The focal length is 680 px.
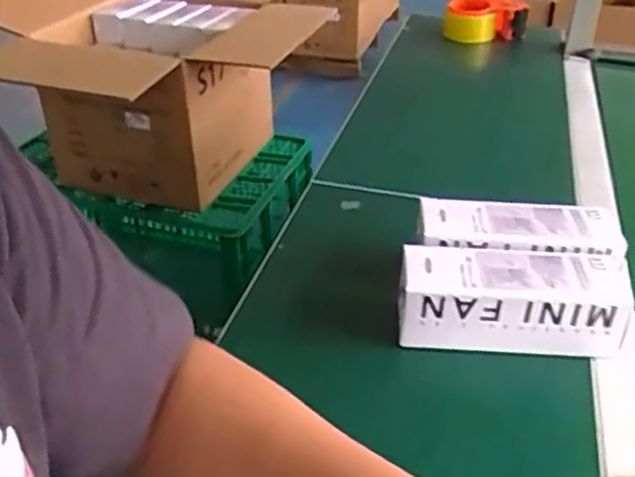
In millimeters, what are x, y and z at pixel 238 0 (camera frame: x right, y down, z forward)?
(-182, -550, 1552)

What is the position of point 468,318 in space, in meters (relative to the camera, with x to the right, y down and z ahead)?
(0.120, 0.063, 0.533)

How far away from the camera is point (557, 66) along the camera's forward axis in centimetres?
116.2

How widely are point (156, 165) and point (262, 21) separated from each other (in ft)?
1.209

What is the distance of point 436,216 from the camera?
1.983 feet

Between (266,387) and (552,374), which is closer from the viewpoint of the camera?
(266,387)

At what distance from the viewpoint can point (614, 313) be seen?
1.687 feet

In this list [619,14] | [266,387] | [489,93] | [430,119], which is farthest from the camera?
[619,14]

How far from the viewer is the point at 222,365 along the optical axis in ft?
1.302

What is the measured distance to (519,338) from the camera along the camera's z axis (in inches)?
21.30

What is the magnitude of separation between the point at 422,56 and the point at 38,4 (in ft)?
2.814

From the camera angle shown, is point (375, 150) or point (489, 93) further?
point (375, 150)

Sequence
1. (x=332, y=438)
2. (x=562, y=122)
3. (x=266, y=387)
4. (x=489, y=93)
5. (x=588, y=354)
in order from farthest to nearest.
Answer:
(x=489, y=93), (x=562, y=122), (x=588, y=354), (x=266, y=387), (x=332, y=438)

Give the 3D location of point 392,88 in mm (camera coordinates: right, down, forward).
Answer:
(178, -354, 1577)

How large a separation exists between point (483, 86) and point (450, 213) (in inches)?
32.95

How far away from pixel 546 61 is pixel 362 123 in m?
0.573

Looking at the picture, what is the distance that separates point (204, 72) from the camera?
1.305m

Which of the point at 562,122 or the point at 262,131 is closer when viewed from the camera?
the point at 562,122

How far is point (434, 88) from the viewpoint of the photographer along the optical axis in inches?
57.80

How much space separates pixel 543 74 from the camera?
1219 mm

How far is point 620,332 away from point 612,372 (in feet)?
0.130

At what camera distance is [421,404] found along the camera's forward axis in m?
0.586

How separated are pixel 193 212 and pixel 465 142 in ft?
2.008
